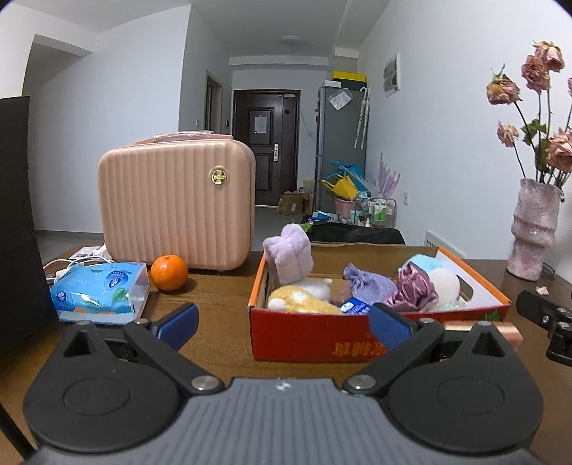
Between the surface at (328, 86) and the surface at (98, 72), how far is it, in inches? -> Around 108.4 in
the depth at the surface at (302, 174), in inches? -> Around 184.9 in
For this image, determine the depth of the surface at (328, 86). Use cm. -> Around 262.8 cm
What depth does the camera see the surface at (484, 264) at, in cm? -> Around 55.3 cm
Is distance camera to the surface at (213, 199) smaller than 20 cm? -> No
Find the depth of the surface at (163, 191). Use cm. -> Around 42.3 cm
